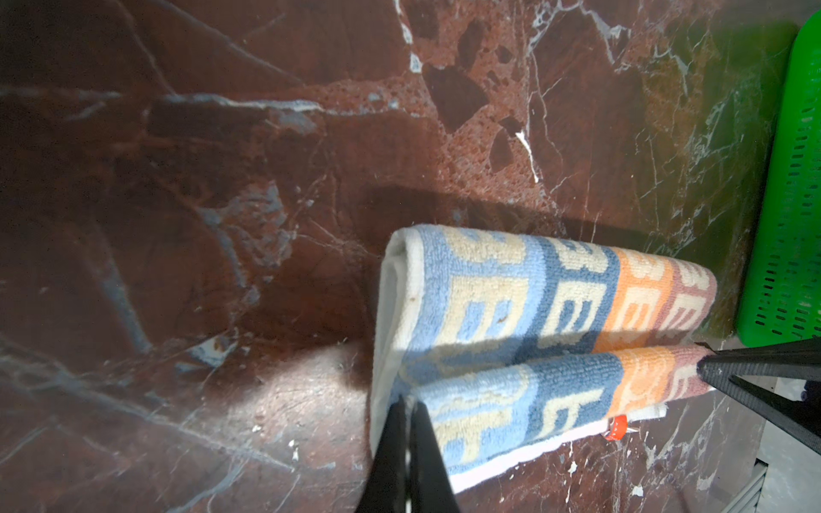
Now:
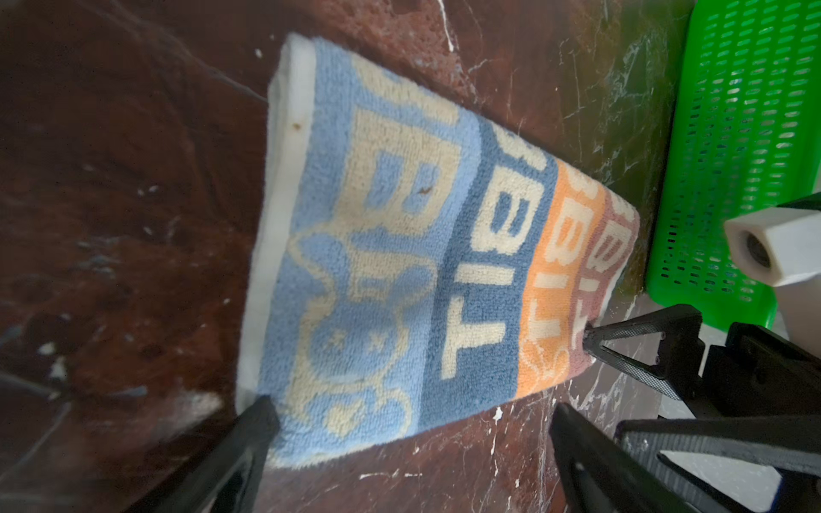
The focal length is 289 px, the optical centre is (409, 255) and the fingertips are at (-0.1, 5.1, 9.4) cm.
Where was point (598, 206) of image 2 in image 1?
[665, 284]
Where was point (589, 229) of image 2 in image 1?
[657, 307]
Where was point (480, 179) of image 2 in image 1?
[546, 298]
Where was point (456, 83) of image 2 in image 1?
[540, 205]
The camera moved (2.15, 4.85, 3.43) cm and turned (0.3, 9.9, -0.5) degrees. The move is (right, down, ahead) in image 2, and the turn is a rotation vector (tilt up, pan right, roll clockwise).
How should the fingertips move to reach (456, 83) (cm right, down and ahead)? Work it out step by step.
In image 1: (540, 205)
Lens distortion: small
Corrected for the turn = (540, 205) rotated by (-0.3, -9.9, 0.5) degrees = (484, 210)
Parallax in y = 210 - 83 = 127 px
Pixels from centre = 210 - 255 = -45 px
Depth = (focal length × move down - pixels from centre × move ahead) / parallax = (289 × 4.85 - (-45) × 3.43) / 127 = (1401.65 - (-154.35)) / 127 = 1556 / 127 = 12.3 cm
Right of the camera ≈ 2.0 cm
Down from the camera ≈ -6.9 cm
From the fingertips = (right, down, depth) - fingertips = (2.0, -6.9, 12.3) - (-0.1, 5.1, 9.4) = (2.1, -12.0, 2.9) cm
Is that point where the fingertips would close? no
